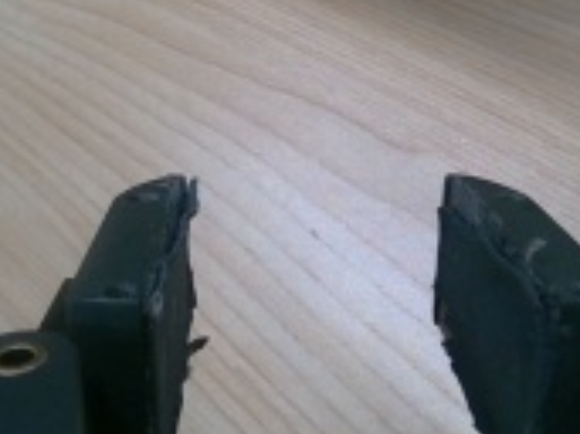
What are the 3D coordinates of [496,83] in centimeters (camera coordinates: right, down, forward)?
(5.5, -3.6, 19.9)

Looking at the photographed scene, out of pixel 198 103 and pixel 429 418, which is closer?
pixel 429 418

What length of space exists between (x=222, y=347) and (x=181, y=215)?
9.6cm

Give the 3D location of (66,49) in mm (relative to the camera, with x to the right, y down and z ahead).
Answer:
(-79, -59, 253)

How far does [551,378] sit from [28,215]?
0.184m

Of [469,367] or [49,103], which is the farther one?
[49,103]

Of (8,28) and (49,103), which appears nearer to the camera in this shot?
(49,103)

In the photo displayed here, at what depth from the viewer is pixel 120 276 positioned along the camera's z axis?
0.077m

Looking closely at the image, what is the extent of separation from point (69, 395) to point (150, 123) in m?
0.169

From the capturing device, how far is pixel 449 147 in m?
0.194

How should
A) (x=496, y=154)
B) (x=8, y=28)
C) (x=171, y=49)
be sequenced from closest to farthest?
(x=496, y=154), (x=171, y=49), (x=8, y=28)

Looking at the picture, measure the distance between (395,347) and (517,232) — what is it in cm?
9.4

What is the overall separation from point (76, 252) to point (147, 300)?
14.5cm

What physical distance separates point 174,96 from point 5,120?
6.3 centimetres

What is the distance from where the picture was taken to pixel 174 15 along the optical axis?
24.6cm

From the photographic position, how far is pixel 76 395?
0.066 m

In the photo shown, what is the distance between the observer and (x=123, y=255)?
82 millimetres

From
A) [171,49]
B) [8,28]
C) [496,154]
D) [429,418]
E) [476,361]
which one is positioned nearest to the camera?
[476,361]

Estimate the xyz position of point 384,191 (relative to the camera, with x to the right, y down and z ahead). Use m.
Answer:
(0.024, -0.007, 0.194)

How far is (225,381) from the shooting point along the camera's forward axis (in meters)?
0.182

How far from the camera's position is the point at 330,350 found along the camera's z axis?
0.178 m

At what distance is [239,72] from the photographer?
8.90 inches

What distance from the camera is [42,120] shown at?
0.240m
